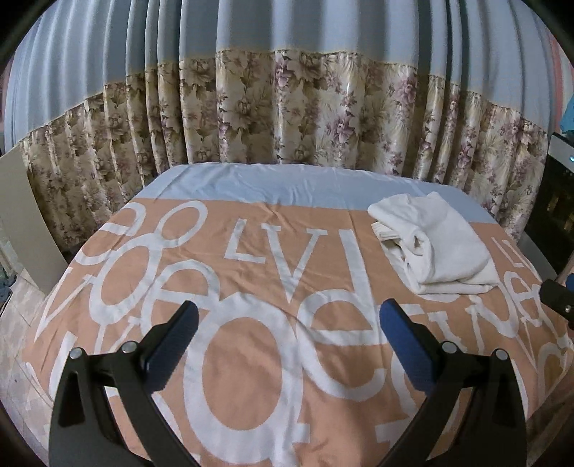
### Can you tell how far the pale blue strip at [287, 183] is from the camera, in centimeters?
53.4 cm

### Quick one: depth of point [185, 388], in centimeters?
16.2 cm

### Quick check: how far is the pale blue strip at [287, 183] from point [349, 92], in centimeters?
40.8 cm

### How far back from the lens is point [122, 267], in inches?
11.2 in

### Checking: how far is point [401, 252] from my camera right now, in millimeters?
339 mm

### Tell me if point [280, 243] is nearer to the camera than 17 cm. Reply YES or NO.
NO

